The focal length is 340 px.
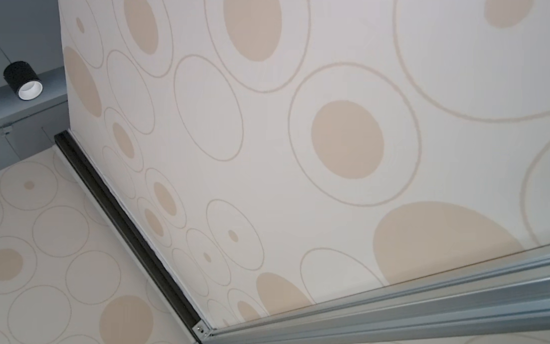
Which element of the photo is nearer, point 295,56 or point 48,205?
point 295,56

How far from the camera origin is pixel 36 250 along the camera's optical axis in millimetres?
594

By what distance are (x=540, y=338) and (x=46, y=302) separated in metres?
0.70

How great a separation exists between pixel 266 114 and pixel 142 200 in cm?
39.3

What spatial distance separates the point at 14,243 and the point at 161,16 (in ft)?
1.75

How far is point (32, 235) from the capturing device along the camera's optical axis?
0.60 meters

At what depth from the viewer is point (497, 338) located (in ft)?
0.85

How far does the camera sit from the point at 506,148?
20.3cm

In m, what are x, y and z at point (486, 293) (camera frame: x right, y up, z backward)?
(0.125, -0.070, -0.212)

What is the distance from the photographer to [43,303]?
56.2 centimetres

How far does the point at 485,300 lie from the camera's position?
8.40 inches

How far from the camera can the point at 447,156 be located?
224 mm

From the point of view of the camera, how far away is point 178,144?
42.1 centimetres

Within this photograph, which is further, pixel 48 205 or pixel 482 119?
pixel 48 205

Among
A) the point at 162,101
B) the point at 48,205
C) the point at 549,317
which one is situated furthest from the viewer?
the point at 48,205

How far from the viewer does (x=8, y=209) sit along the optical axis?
0.60 metres

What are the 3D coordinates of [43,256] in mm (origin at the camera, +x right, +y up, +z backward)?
(-457, -155, -596)

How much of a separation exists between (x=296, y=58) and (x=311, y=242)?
0.16m

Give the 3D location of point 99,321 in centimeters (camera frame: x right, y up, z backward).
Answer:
(-34.8, -27.5, -59.5)

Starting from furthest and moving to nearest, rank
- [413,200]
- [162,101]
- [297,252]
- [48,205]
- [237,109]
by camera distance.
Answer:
[48,205] → [162,101] → [297,252] → [237,109] → [413,200]

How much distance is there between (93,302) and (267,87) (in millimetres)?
564

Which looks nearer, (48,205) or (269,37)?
(269,37)

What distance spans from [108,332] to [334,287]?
495 millimetres
